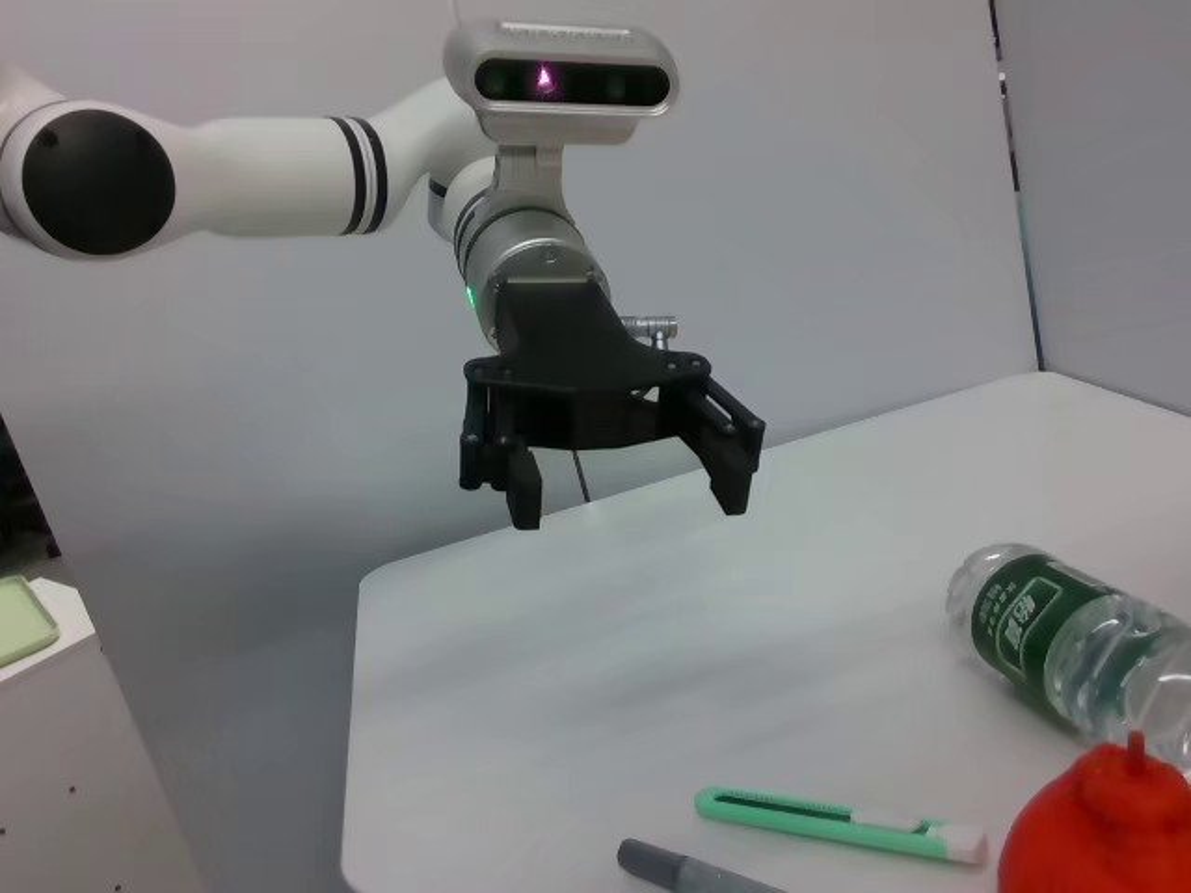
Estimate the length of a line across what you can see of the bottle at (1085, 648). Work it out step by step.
Actual size ≈ 5.6 cm
Opposite edges: (1055, 710), (1114, 591)
Size in pixels = √((1114 - 1055)² + (710 - 591)²) = 133 px
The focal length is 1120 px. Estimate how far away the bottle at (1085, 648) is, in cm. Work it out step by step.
Distance from the camera = focal length · actual size / size in pixels = 1120 · 5.6 / 133 = 47.2 cm
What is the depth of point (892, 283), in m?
0.926
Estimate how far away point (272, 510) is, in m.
0.883
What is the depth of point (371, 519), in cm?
90.2
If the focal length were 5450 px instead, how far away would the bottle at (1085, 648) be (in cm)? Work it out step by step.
Distance from the camera = focal length · actual size / size in pixels = 5450 · 5.6 / 133 = 229.5 cm
